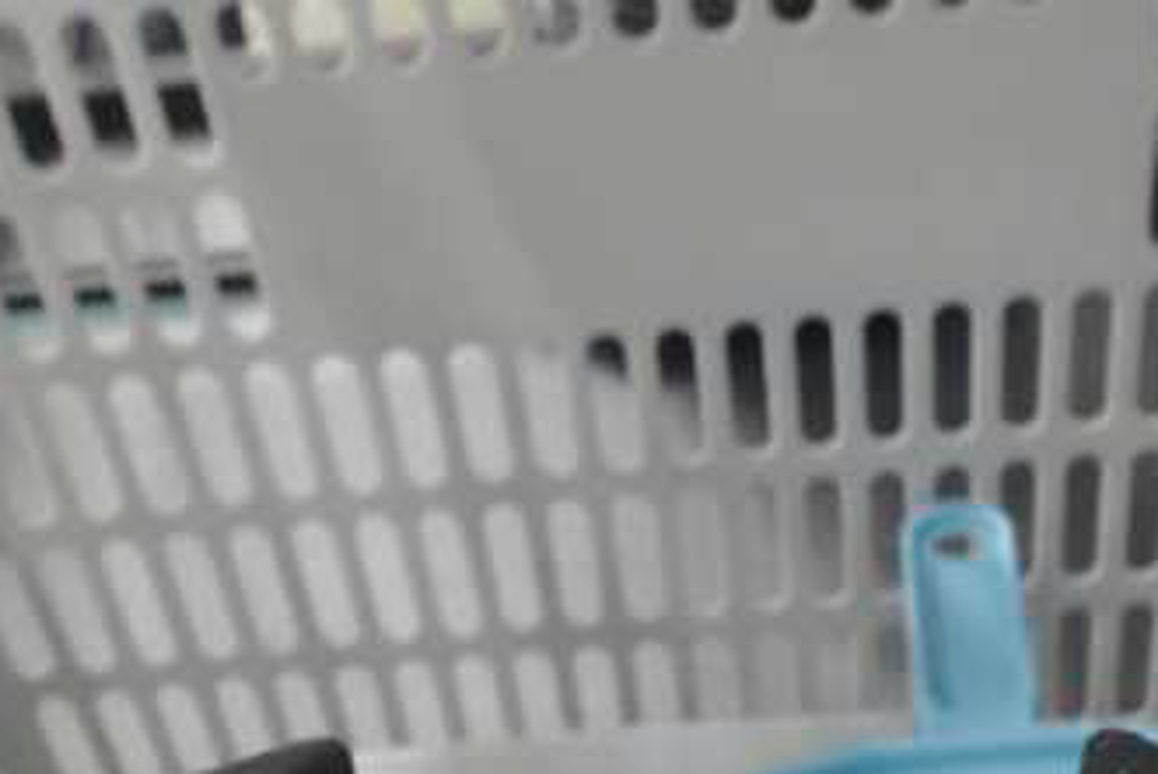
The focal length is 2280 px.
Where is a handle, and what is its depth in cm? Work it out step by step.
Location: (956, 548)
Endpoints: (911, 622), (1023, 614)
Size in pixels = sqrt((1023 - 911)^2 + (622 - 614)^2) = 112 px
Real size ≈ 2.3 cm
Distance = focal length * real size / size in pixels = 2280 * 2.3 / 112 = 46.8 cm
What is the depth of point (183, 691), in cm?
53.1
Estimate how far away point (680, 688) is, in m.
0.512
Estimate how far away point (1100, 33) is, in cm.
42.3
